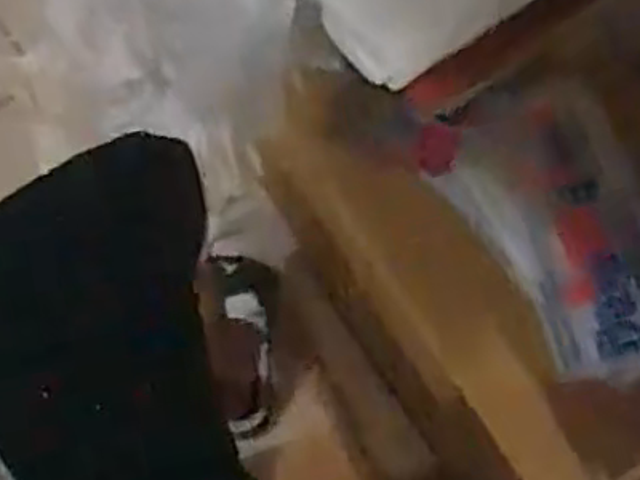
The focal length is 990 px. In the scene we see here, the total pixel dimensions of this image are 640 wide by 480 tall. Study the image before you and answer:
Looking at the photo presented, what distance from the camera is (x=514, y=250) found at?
2.648 feet

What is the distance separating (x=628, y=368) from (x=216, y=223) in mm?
704

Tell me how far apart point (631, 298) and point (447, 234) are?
0.157 m

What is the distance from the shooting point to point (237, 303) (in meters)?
1.262

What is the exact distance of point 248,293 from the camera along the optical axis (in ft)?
4.139

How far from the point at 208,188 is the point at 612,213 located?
655 millimetres

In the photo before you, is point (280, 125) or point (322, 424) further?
point (322, 424)

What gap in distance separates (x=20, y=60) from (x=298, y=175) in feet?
2.531

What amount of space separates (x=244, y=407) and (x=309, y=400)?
0.086 m

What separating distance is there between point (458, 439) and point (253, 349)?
0.399 meters

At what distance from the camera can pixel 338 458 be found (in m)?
1.229

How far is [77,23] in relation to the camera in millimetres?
646

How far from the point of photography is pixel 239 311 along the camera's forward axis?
4.134ft

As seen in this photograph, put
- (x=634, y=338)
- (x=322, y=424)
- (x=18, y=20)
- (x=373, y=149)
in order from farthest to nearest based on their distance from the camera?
(x=18, y=20)
(x=322, y=424)
(x=373, y=149)
(x=634, y=338)

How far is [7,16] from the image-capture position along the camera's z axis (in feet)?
4.969

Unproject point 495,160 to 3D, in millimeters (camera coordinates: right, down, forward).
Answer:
(144, -65, 815)

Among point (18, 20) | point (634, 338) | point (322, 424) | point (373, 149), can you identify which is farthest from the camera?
point (18, 20)

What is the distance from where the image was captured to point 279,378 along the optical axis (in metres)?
1.248

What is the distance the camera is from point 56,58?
1.476m

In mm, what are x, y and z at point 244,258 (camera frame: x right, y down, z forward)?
(-99, 24, 1287)

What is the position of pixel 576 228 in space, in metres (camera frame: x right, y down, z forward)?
(0.206, -0.010, 0.791)
